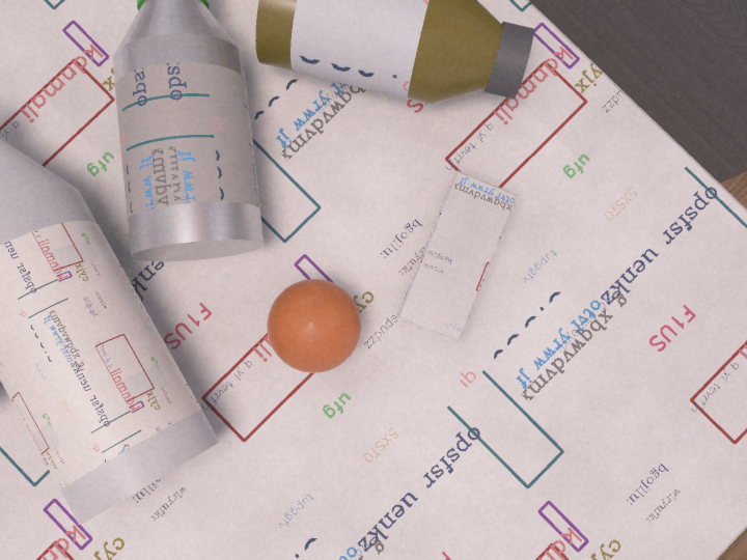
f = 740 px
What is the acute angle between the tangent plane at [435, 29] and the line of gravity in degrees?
around 79 deg

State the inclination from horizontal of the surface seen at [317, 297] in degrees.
around 37 deg

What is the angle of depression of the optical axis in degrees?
around 85 deg

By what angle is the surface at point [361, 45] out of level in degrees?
around 39 deg

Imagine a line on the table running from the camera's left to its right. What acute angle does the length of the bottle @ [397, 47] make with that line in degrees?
around 14 deg

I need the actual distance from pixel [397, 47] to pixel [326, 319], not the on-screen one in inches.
around 4.4 in

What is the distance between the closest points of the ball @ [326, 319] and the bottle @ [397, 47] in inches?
around 3.3 in

